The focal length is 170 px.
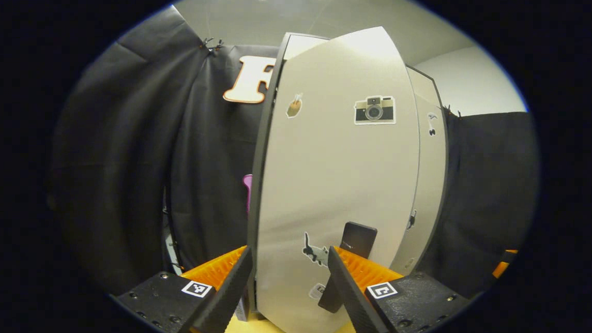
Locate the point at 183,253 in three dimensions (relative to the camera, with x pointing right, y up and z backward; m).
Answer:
(-0.530, -0.454, -0.536)

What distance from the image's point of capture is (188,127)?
1.866 ft

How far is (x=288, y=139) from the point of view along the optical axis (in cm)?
26.1

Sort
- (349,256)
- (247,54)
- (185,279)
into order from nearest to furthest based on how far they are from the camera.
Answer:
1. (185,279)
2. (349,256)
3. (247,54)

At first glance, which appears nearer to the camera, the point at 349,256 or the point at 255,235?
the point at 349,256

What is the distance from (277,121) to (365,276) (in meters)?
0.289

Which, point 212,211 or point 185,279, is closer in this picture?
point 185,279

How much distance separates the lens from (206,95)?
60.0 centimetres

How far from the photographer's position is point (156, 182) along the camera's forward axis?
44.2 cm

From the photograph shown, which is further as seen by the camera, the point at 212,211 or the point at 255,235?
the point at 212,211

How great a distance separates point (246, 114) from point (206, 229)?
0.595 meters

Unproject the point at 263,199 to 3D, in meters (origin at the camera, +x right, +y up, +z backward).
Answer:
(-0.060, -0.070, -0.296)

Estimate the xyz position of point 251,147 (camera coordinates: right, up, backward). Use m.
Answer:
(-0.179, 0.088, -0.649)

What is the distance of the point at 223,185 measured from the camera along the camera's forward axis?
63.1 centimetres

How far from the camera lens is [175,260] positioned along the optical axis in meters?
0.514

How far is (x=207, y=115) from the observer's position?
1.988ft

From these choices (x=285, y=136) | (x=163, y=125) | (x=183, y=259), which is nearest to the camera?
(x=285, y=136)

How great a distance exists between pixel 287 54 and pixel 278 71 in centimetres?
7.8

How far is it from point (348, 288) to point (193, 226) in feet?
2.376

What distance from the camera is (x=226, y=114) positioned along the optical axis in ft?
2.048

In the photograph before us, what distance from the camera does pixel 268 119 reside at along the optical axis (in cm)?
30.4

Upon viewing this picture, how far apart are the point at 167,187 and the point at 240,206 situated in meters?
0.332

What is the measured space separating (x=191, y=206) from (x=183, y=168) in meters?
0.180
